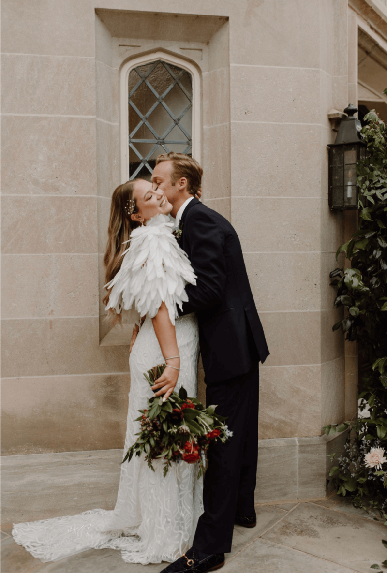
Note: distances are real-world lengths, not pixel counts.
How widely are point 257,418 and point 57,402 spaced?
4.45 ft

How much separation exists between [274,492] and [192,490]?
93 cm

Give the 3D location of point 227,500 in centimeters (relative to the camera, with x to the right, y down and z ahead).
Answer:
(19, 120, 279)

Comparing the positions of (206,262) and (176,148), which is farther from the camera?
(176,148)

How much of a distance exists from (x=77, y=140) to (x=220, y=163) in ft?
3.38

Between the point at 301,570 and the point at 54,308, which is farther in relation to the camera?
the point at 54,308

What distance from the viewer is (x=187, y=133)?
386 centimetres

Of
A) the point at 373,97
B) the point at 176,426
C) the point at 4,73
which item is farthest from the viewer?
the point at 373,97

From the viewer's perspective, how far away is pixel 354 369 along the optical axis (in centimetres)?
402

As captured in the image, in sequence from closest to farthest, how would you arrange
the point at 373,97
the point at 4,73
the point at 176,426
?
the point at 176,426 < the point at 4,73 < the point at 373,97

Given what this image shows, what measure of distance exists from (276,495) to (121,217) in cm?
227

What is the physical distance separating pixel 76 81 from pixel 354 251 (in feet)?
7.40

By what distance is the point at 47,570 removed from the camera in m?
2.78

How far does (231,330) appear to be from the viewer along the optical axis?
285 cm

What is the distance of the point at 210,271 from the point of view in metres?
2.74

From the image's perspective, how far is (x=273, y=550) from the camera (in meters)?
2.94

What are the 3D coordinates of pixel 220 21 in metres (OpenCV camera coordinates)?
(0.20, -1.90, 3.58)

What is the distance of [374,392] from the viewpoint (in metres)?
3.64

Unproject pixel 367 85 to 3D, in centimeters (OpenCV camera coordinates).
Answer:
(175, -203, 504)

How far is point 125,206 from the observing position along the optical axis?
292 cm

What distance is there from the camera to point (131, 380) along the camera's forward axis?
9.97ft

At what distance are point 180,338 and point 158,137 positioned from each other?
67.9 inches

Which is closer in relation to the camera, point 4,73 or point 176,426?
point 176,426
